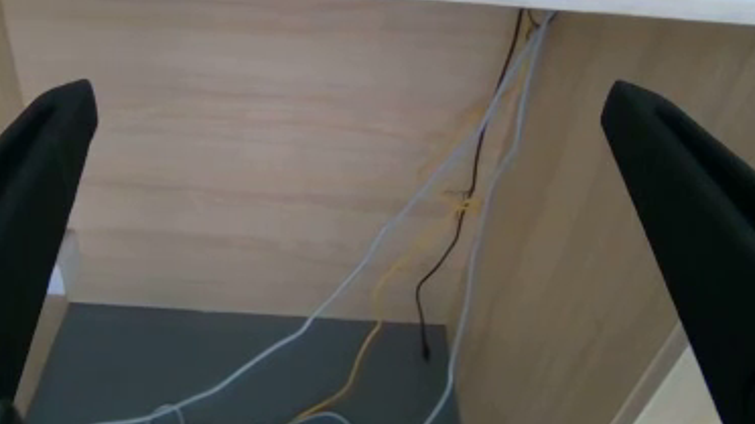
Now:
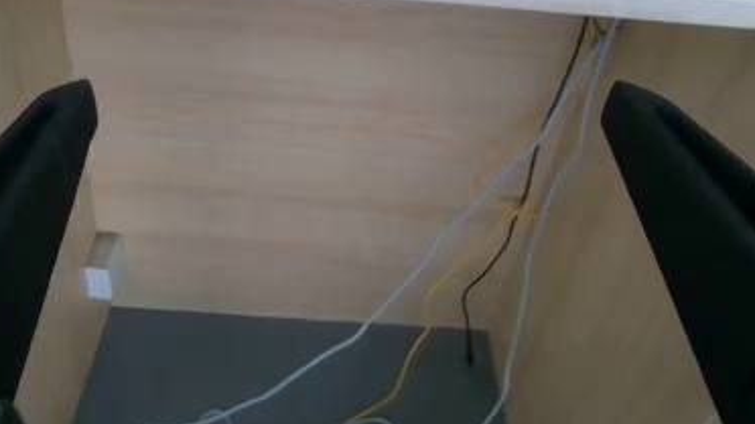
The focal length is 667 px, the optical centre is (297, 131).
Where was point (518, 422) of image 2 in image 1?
[471, 417]
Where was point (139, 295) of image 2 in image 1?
[93, 291]
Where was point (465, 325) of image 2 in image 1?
[419, 319]
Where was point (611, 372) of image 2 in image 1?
[543, 363]
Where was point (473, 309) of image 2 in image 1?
[428, 303]
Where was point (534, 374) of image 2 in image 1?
[480, 367]
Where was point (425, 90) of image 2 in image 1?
[364, 83]
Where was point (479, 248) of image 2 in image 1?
[429, 242]
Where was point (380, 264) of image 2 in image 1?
[331, 259]
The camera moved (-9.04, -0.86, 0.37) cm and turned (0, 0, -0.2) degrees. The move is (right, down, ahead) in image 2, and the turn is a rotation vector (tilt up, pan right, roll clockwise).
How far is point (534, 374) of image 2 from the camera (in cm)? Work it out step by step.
Same point in image 1: (480, 367)
Lens distortion: small
Corrected for the turn = (480, 367) rotated by (0, 0, 0.2) degrees = (479, 368)
Disparity in x = 479 - 534 = -55 px
Pixels from centre = 479 - 297 = 182 px
Depth = (focal length * move right - pixels from centre * move ahead) / disparity = (667 * (-9.04) - 182 * 0.37) / (-55) = (-6029.68 - 67.34) / (-55) = -6097.02 / (-55) = 110.9 cm
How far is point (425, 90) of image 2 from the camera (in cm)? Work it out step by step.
Same point in image 1: (364, 83)
Lens distortion: small
Corrected for the turn = (364, 83) rotated by (0, 0, 0.2) degrees = (364, 83)
Disparity in x = 364 - 425 = -61 px
Pixels from centre = 364 - 297 = 67 px
Depth = (focal length * move right - pixels from centre * move ahead) / disparity = (667 * (-9.04) - 67 * 0.37) / (-61) = (-6029.68 - 24.79) / (-61) = -6054.47 / (-61) = 99.3 cm
